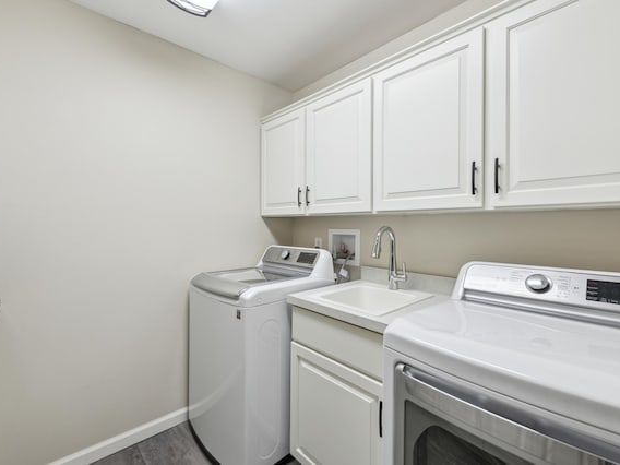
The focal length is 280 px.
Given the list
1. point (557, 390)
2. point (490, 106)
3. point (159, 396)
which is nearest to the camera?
point (557, 390)

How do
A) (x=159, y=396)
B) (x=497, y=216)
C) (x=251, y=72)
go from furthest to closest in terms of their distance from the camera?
(x=251, y=72) > (x=159, y=396) > (x=497, y=216)

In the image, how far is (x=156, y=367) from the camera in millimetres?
1766

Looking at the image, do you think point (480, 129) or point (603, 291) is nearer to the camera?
point (603, 291)

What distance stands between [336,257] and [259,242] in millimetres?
637

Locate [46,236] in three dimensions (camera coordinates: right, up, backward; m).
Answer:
(-1.30, -0.02, -1.44)

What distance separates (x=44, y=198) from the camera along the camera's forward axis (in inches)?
56.2

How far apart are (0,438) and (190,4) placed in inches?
86.9

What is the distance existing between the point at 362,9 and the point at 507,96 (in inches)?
35.7

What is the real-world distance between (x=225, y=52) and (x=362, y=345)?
1960 mm

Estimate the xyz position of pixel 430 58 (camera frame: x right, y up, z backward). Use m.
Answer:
(0.53, 0.76, -1.23)

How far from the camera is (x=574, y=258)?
3.72 ft

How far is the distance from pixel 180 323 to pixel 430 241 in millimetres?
1626

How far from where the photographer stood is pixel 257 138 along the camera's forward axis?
7.33 ft

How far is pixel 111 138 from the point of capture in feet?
5.28

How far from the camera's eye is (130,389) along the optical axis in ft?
5.49

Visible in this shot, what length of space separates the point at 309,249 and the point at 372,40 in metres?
1.36

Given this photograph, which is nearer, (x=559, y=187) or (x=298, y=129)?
(x=559, y=187)

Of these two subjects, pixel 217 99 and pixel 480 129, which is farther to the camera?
pixel 217 99

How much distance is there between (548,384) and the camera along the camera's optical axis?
0.54 metres

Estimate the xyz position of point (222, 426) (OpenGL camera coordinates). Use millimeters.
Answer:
(-450, -996, -1473)

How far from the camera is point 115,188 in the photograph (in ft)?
5.32

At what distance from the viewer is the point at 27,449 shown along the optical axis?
1.38m
